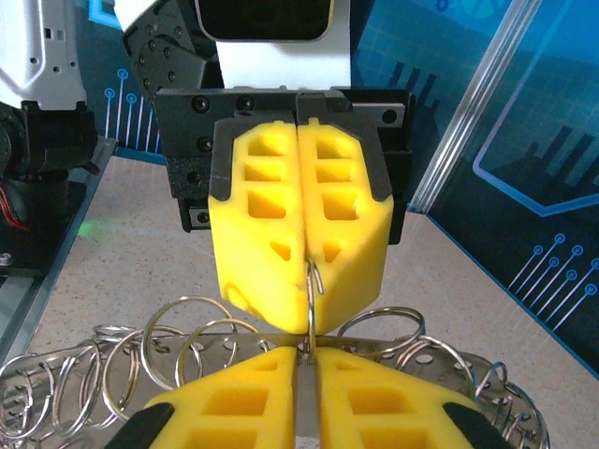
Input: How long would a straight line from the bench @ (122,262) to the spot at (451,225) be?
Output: about 72.9 centimeters
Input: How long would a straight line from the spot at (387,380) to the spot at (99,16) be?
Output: about 73.0 centimeters
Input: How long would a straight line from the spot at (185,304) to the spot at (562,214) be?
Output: about 64.8 centimeters
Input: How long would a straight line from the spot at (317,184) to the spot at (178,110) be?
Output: about 6.6 centimeters
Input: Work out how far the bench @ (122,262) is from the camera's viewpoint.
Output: about 42.0 centimeters
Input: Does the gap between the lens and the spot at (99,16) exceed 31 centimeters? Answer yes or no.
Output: yes
